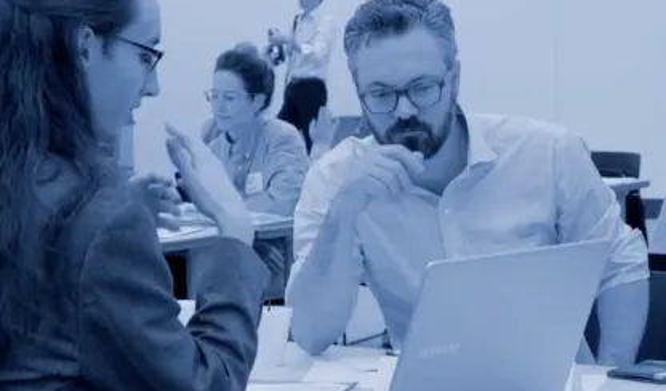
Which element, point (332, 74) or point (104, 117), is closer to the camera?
point (104, 117)

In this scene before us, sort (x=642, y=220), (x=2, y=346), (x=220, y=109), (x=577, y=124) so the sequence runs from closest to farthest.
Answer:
(x=2, y=346)
(x=220, y=109)
(x=642, y=220)
(x=577, y=124)

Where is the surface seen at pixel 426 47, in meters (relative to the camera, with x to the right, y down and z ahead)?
(0.16, -0.26, 2.86)

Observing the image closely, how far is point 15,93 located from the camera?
6.39 ft

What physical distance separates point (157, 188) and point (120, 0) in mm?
372

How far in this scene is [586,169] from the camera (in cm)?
314

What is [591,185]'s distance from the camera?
3.14 meters

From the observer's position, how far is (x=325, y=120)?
32.9 feet

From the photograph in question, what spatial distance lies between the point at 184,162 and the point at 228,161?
3.68 m

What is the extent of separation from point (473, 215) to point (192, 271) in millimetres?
941

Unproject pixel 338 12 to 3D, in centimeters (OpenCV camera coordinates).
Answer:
(4, -117, 1063)

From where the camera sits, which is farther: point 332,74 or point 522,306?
point 332,74

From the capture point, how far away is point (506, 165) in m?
3.11

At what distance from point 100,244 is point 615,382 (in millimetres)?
1013

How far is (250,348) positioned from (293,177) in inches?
150

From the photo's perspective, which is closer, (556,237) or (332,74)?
(556,237)

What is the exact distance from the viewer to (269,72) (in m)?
5.95

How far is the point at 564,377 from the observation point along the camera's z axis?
7.40ft

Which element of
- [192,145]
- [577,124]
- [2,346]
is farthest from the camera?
[577,124]

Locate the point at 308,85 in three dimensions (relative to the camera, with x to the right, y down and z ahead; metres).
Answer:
(-0.15, -0.66, 9.99)

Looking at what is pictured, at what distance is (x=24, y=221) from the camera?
1874 mm

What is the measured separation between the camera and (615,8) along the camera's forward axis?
9.69 m

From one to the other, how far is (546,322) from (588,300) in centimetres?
10
